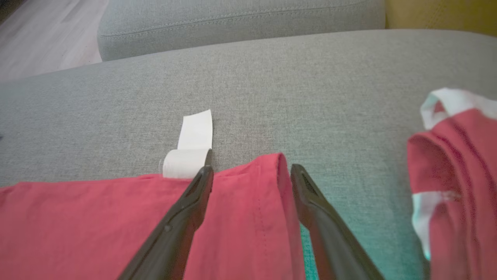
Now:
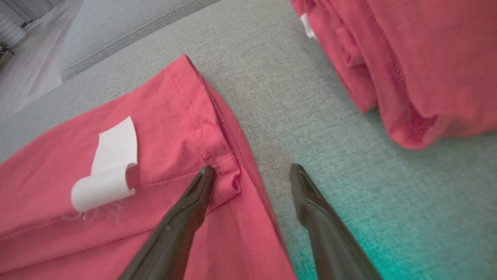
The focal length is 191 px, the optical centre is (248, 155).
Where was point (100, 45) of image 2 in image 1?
[148, 23]
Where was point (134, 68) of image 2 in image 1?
[182, 110]
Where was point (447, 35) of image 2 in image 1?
out of view
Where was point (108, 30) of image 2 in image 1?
[162, 10]
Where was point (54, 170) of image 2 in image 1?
[62, 238]
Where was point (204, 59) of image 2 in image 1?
[268, 148]
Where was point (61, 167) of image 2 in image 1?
[71, 238]
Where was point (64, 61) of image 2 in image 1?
[105, 25]
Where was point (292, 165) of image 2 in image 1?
moved
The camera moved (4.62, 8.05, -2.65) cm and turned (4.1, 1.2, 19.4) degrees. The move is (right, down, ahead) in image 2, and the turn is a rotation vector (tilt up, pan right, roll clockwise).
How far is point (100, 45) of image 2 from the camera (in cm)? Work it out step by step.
Same point in image 1: (148, 23)
Lens distortion: too large to triangulate
Estimated depth ≈ 35.7 cm
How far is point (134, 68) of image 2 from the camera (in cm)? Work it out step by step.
Same point in image 1: (182, 110)
Lens distortion: small
Without the rotation = (182, 110) rotated by (-4.1, -1.2, -19.4) degrees = (169, 149)
Parallax in y = 149 - 68 = 81 px
Pixels from centre = 149 - 155 = -6 px
Depth = (focal length * move down - pixels from centre * move ahead) / parallax = (191 * 8.05 - (-6) * (-2.65)) / 81 = (1537.55 - 15.9) / 81 = 1521.65 / 81 = 18.8 cm
